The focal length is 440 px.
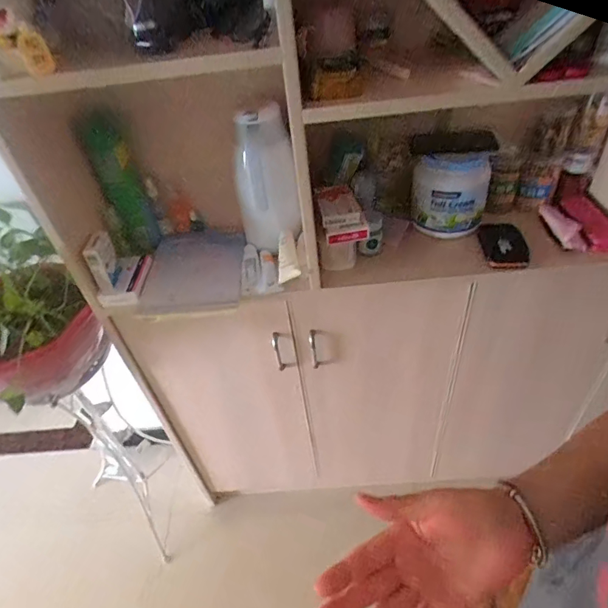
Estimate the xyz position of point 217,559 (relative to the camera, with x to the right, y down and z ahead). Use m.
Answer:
(-0.278, 0.825, 1.405)

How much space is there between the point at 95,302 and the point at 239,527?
3.264 feet

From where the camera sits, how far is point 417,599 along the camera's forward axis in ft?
1.07

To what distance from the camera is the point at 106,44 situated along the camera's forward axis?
634 millimetres

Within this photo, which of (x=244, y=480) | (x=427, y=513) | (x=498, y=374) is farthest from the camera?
(x=244, y=480)

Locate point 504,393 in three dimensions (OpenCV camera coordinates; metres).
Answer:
(0.521, 0.233, 1.129)

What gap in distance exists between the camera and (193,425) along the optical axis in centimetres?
112.1

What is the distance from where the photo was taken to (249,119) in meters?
0.71

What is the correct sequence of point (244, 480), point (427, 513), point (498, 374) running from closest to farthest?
point (427, 513), point (498, 374), point (244, 480)

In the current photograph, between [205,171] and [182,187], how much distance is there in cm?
6.3

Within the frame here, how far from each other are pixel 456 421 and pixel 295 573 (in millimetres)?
744

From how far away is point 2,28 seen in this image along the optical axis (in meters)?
0.52

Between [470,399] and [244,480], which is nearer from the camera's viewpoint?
[470,399]

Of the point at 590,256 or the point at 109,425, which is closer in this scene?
the point at 590,256

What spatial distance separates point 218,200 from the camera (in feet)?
3.02

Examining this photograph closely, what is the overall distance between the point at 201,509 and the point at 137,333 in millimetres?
835

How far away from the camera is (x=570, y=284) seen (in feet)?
2.69

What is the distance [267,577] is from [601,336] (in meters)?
1.21

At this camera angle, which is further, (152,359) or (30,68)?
(152,359)

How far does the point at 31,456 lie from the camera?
1.63m

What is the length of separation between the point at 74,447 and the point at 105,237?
1174 millimetres

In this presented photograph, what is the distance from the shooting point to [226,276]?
0.83 metres

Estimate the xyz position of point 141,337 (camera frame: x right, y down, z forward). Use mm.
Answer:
(-322, 67, 863)
